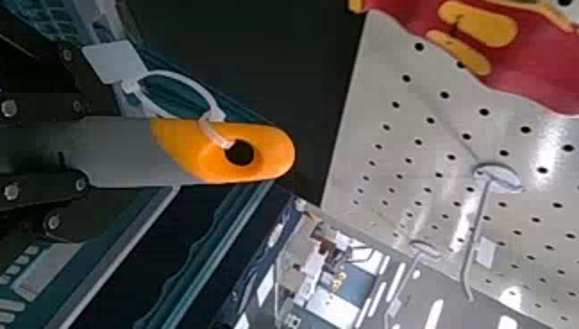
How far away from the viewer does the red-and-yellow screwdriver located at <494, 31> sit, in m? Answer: 0.128
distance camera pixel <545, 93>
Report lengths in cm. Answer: 13.0
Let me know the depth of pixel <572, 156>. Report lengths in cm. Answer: 24.9
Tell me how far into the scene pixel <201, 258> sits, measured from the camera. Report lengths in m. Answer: 0.174
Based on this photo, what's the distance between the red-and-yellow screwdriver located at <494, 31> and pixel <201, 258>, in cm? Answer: 14.6
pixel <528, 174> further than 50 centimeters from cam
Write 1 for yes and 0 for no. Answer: 0
